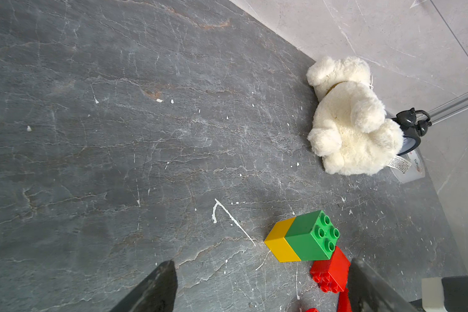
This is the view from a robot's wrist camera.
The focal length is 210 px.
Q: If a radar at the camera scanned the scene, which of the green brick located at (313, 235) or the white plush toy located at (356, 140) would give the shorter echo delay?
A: the green brick
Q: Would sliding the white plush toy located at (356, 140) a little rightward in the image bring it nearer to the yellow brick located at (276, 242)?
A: no
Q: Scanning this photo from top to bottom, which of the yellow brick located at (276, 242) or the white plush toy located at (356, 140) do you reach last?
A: the yellow brick
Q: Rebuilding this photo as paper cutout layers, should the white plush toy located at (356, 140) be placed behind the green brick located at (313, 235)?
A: yes
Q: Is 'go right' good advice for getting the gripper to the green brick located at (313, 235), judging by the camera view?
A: yes
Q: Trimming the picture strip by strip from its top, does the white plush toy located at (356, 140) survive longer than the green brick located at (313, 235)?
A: no
